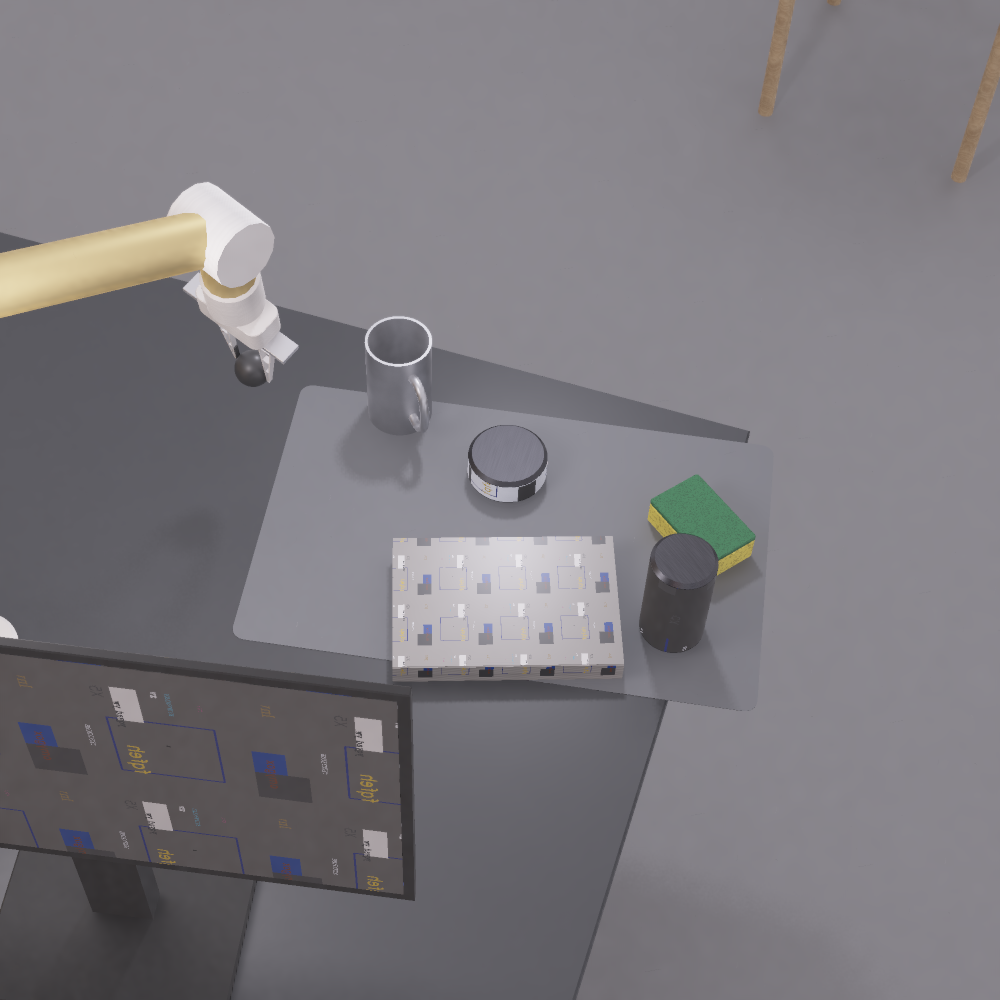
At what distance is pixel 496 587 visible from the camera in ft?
5.720

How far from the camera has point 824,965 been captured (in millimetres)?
2249

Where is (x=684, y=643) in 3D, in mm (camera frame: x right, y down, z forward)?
(184, 143, 1717)

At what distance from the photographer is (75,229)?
301.6 centimetres

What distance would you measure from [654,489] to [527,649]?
263mm

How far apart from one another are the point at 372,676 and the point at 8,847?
1.351 feet

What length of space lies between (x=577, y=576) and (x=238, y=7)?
2037mm

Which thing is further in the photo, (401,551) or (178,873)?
(401,551)

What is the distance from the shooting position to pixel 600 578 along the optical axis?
5.754 ft

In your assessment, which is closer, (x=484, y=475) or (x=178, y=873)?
(x=178, y=873)

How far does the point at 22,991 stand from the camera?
1.495 meters

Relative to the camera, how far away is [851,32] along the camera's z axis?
3409mm

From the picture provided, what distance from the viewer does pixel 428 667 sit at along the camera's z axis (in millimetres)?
1686

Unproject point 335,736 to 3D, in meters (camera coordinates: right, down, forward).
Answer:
(-0.115, 0.165, 1.207)

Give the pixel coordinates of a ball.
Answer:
(250, 369)

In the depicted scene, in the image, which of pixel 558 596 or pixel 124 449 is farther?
pixel 124 449

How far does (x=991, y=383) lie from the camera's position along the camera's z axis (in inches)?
112.80

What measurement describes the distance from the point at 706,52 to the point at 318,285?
0.962 m
